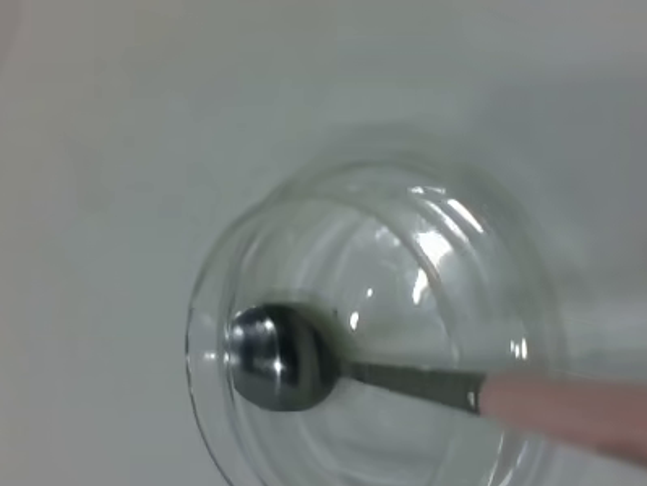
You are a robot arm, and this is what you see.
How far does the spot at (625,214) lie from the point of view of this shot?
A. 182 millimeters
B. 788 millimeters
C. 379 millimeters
A. 182 millimeters
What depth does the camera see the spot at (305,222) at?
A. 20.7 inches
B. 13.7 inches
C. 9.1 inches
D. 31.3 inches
C. 9.1 inches
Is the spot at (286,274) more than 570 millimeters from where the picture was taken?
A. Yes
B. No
B. No
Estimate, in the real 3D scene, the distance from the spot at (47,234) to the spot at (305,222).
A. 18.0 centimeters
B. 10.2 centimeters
B. 10.2 centimeters
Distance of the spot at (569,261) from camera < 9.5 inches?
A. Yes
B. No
A. Yes
